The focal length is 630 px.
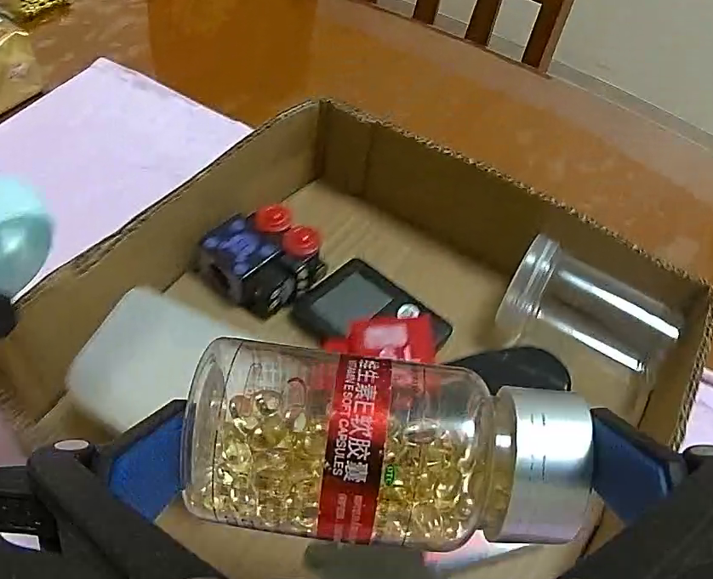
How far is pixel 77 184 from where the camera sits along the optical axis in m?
0.393

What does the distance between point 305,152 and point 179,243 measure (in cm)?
10.4

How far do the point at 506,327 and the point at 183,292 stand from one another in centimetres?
17.0

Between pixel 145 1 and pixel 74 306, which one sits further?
pixel 145 1

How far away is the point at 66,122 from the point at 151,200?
0.395ft

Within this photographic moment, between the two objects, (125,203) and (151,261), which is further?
(125,203)

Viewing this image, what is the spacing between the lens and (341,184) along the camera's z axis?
39.4 centimetres

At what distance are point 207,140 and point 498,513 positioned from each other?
0.371 meters

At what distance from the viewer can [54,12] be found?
55.2 centimetres

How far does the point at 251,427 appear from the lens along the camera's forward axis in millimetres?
117

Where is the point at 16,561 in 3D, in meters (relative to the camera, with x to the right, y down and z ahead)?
(-0.038, 0.030, 0.059)

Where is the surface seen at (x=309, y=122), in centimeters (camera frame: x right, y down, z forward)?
(-2.8, -9.7, 36.2)

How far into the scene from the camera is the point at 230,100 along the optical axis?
470mm

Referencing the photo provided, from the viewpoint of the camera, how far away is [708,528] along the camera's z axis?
0.225 ft

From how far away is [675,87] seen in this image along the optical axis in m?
1.827

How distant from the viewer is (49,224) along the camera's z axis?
183mm

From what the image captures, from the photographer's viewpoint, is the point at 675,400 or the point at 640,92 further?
the point at 640,92

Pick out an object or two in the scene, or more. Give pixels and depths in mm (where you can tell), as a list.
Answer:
- clear jar (584,310)
- box (694,354): 266 mm
- white container (140,354): 254 mm
- clear capsule bottle (362,439)
